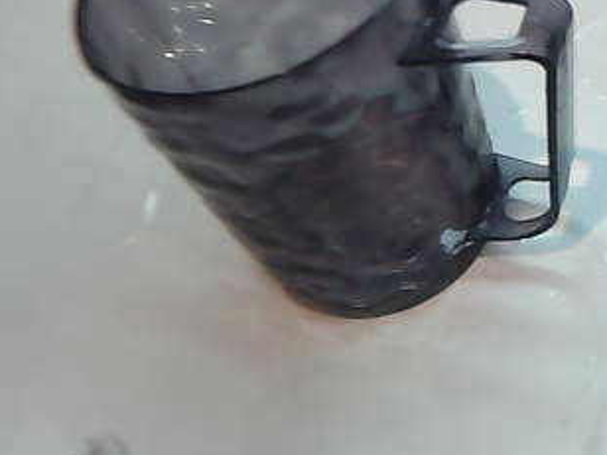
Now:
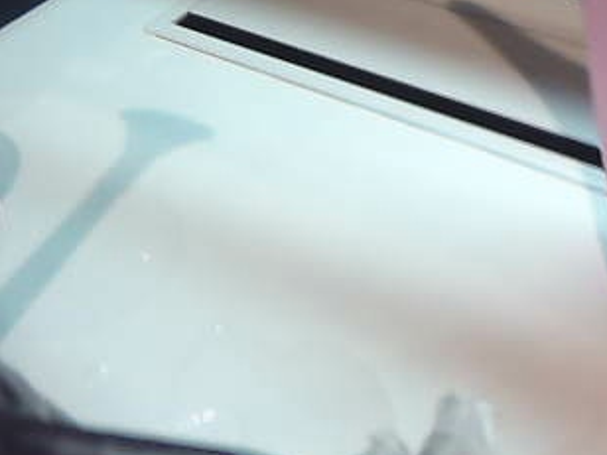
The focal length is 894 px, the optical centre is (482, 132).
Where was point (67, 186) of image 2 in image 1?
out of view
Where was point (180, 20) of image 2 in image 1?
out of view
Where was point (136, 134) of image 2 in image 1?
out of view
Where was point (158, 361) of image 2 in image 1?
out of view
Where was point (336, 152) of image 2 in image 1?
out of view
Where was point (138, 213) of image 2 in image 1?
out of view
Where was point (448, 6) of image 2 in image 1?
out of view
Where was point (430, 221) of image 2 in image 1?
out of view
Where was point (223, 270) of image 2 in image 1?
out of view
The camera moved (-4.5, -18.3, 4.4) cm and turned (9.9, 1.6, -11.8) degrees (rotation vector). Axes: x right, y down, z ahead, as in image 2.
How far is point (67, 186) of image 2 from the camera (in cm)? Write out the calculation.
In image 1: out of view, so can't triangulate
Depth by eye ≈ 47.4 cm
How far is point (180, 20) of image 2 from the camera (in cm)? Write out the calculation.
In image 1: out of view, so can't triangulate
Depth by eye ≈ 58.9 cm
